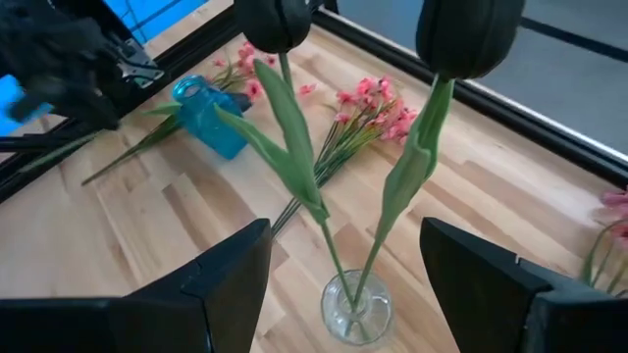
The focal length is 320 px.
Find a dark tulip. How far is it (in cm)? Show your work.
Pixel: (467, 27)
Opposite edges: (416, 39), (513, 39)
Size in the image = 513 - 416 = 97 px
Physical size ≈ 3.0 cm
Distance = focal length · physical size / size in the image = 320 · 3.0 / 97 = 9.9 cm
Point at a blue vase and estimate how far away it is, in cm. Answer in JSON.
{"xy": [194, 93], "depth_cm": 40.1}
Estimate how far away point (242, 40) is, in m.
0.647
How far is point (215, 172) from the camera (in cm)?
48.8
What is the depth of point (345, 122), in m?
0.473
